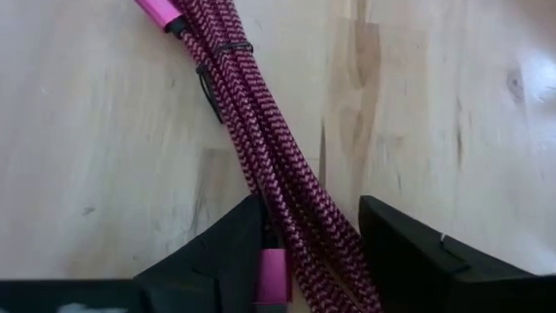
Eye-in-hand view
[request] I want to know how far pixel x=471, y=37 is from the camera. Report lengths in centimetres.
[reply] 13.7
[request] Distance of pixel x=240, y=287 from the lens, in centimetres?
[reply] 7.5
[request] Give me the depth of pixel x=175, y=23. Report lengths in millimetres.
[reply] 114
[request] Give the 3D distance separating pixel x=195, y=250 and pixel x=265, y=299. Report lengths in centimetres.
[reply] 3.4
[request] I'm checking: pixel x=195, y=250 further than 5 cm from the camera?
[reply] yes
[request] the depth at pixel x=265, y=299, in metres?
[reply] 0.091
